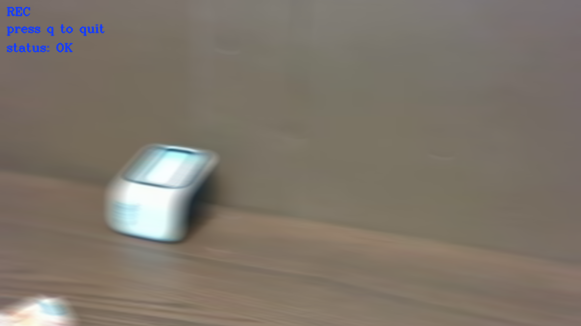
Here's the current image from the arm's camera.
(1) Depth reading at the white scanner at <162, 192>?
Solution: 545 mm.
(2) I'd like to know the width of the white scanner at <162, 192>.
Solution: 114 mm.
